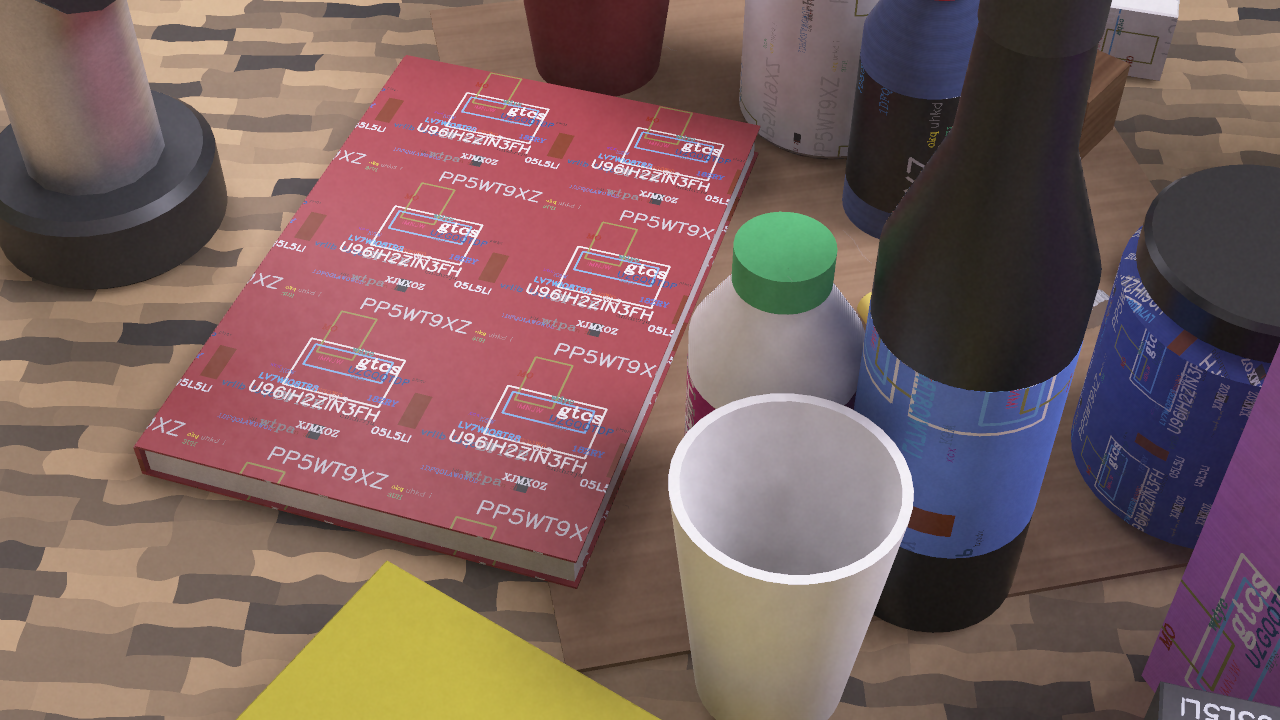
Prompt: What's the straight distance from the bottle @ column 985, row 310 over to the cup @ column 788, row 519?
A. 0.069 m B. 0.159 m C. 0.046 m D. 0.105 m
Response: D. 0.105 m

Prompt: What's the straight distance from the book @ column 464, row 319 over to the surface at column 1261, row 683?
A. 0.297 m B. 0.187 m
Response: A. 0.297 m

Prompt: What's the straight distance from the surface at column 26, row 88 over to the surface at column 781, row 597?
A. 0.340 m B. 0.679 m C. 2.704 m D. 1.355 m
Response: A. 0.340 m

Prompt: What's the straight distance from the surface at column 1250, row 372 over to the surface at column 762, row 20?
A. 0.163 m B. 0.255 m
Response: B. 0.255 m

Prompt: What's the straight distance from the surface at column 149, row 268 over to the surface at column 259, row 209?
A. 0.031 m B. 0.009 m C. 0.017 m D. 0.056 m
Response: D. 0.056 m

Prompt: The book @ column 464, row 319 is how far from the camera?
A. 0.601 m B. 0.390 m C. 0.253 m
Response: A. 0.601 m

Prompt: I'd like the distance from the camera to the cup @ column 788, row 519.
A. 0.237 m B. 0.497 m
Response: B. 0.497 m

